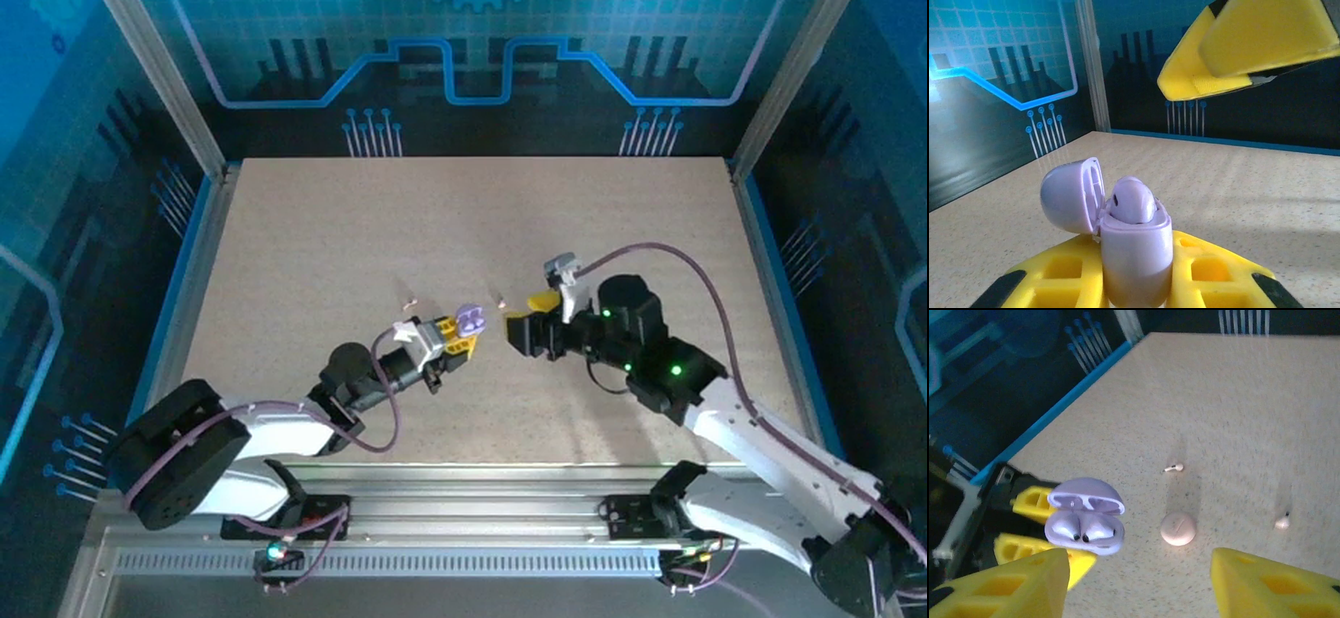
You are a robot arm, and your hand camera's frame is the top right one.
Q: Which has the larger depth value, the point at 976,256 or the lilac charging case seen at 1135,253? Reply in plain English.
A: In this photo, of the point at 976,256 and the lilac charging case seen at 1135,253, the more distant one is the point at 976,256.
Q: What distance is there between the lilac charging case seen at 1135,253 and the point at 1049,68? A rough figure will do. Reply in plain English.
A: The vector from the lilac charging case seen at 1135,253 to the point at 1049,68 has a length of 74 centimeters.
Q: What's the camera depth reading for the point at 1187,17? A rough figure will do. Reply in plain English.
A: The point at 1187,17 has a depth from the camera of 63 centimeters.
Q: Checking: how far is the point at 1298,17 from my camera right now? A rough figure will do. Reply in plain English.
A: The range from the camera to the point at 1298,17 is 8 centimeters.
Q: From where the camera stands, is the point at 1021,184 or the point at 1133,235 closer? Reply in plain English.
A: Depth-wise, of the point at 1021,184 and the point at 1133,235, the nearer is the point at 1133,235.
